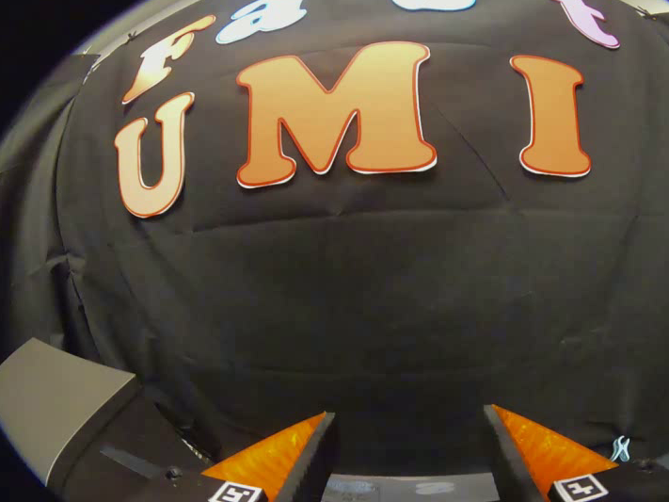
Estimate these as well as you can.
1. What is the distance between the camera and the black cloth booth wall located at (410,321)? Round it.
58 cm.
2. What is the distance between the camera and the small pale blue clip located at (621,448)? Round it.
49 cm.
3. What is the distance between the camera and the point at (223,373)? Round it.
74 cm.
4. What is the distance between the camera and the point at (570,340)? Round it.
52 cm.
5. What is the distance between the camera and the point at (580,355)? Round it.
52 cm.
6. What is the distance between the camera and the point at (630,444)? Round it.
49 cm.
